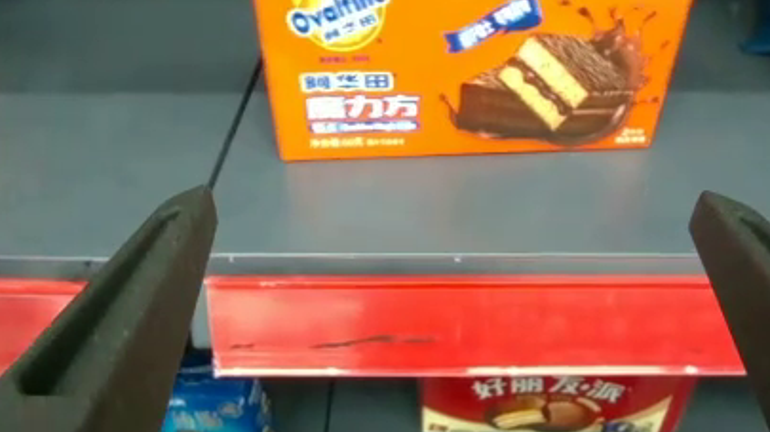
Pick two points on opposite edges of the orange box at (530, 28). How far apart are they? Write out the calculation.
Actual size ≈ 21.2 cm
Endpoints: (261, 34), (683, 26)
Size in the image = sqrt((683 - 261)^2 + (34 - 26)^2) = 422 px
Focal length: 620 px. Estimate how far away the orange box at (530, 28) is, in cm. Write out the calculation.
Distance = focal length * actual size / size in the image = 620 * 21.2 / 422 = 31.1 cm
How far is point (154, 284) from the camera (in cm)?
9.4
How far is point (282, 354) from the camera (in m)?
0.266
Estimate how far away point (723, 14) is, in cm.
45.1
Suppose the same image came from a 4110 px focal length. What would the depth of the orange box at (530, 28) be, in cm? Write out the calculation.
Distance = focal length * actual size / size in the image = 4110 * 21.2 / 422 = 206.5 cm
